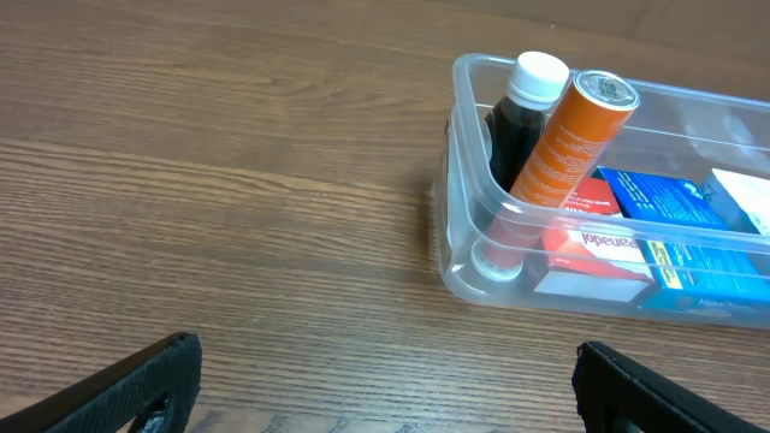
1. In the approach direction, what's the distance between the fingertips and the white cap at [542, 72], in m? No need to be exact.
0.15
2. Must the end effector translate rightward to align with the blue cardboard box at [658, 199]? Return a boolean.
true
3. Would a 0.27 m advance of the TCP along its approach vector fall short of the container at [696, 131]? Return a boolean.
false
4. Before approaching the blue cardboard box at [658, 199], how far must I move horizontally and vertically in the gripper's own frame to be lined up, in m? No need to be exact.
right: 0.20; down: 0.04
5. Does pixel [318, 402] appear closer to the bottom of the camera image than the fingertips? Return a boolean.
true
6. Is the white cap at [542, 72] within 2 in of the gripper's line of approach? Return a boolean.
false
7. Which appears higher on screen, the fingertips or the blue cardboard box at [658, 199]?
the blue cardboard box at [658, 199]
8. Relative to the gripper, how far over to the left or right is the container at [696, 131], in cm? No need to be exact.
right: 22
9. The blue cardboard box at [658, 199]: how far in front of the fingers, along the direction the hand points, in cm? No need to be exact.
19
